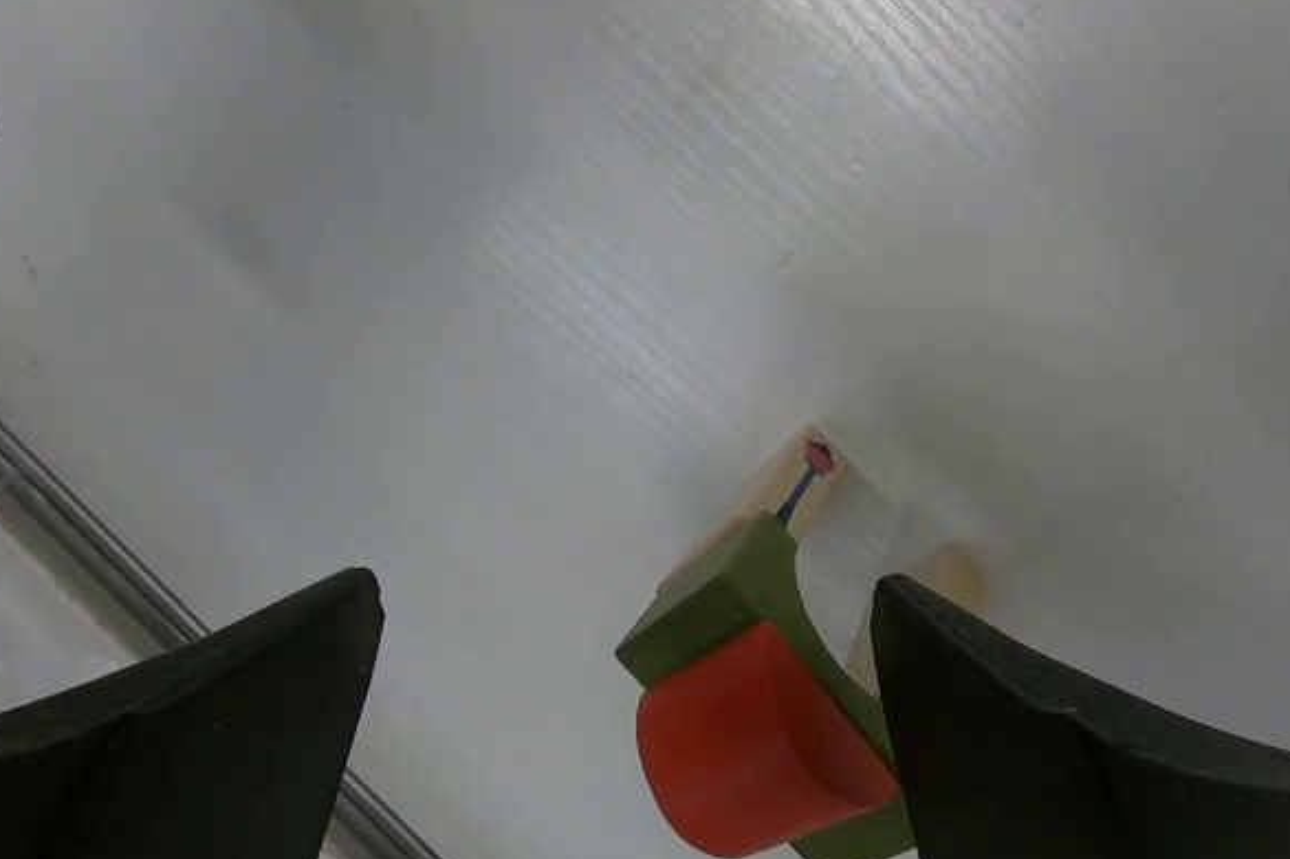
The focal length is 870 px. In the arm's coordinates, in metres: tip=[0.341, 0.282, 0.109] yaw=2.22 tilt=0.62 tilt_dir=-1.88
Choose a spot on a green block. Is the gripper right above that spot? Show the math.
Green block: pixel (729, 595)
Going straight down, the gripper lands at: (769, 432)
Gap right in the image ≈ 0.018 m (as if seen from straight overhead; perspective puts the point's pixel left of the landing spot)
Gap up in the image ≈ 0.000 m
Image right, in the arm's axes = (cos(yaw), sin(yaw)) = (cos(2.22), sin(2.22)) = (-0.605, 0.797)
Image up, in the arm's axes = (-sin(yaw), cos(yaw)) = (-0.797, -0.605)
Move = gap right × image right + gap up × image up = 0.018 × (-0.605, 0.797) + 0.000 × (-0.797, -0.605) = (-0.011, 0.014) m
New position = tip + move = (0.341, 0.282) + (-0.011, 0.014) = (0.330, 0.296) m
Length of the move = √((-0.011)² + 0.014²) = 0.018 m
Lined up (within 0.02 m)? 0.018 < 0.02, so yes
